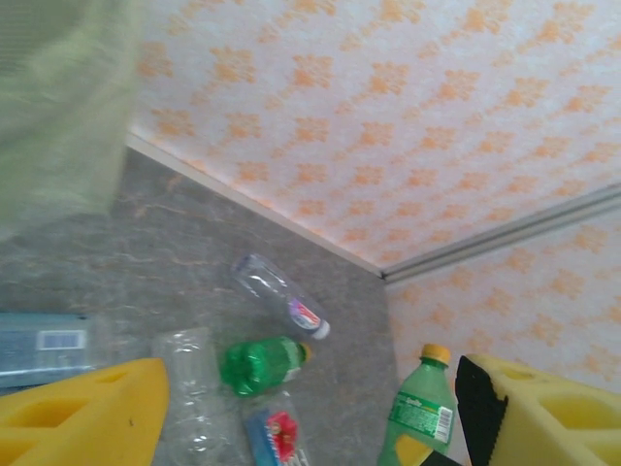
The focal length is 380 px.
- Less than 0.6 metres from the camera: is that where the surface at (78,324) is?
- Yes.
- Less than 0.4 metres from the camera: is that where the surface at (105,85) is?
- Yes.
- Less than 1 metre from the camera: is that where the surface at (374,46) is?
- Yes.
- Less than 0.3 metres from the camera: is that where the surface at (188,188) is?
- No.
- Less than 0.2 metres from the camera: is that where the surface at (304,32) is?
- No.
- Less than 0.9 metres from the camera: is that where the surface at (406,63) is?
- Yes.
